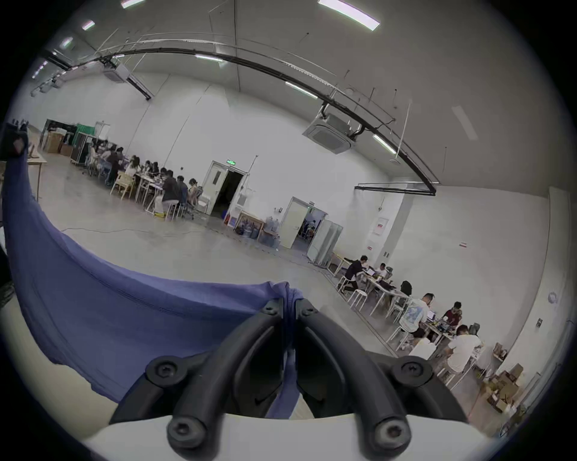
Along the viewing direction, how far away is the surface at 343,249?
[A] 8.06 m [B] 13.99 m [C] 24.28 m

A

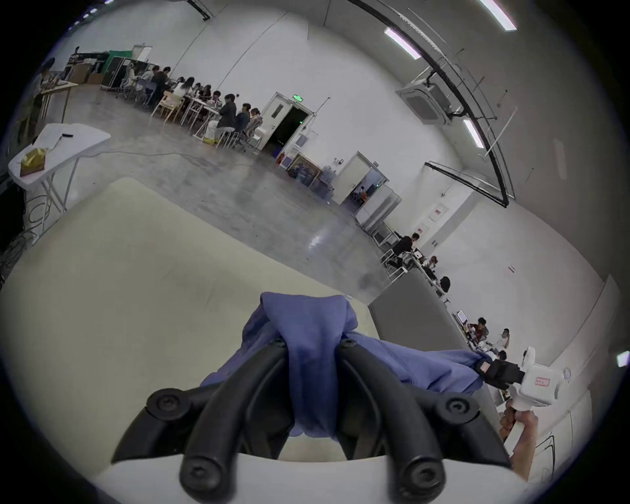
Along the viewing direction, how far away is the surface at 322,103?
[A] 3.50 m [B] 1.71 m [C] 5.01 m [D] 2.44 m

C

